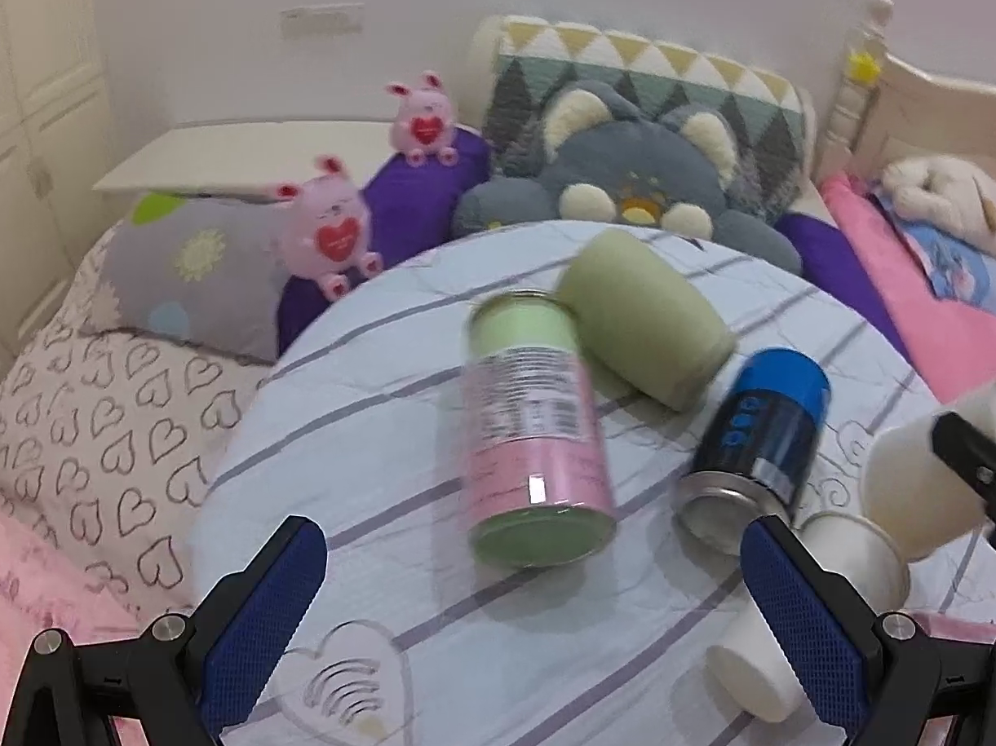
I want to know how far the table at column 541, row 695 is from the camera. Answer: 18.2 centimeters
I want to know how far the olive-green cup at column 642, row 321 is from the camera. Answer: 27.2 centimeters
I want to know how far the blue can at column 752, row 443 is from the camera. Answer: 21.7 centimeters
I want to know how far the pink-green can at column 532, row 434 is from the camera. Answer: 20.0 centimeters
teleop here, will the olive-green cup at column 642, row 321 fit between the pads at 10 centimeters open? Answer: Yes
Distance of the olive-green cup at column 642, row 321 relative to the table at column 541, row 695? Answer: 19.6 centimeters
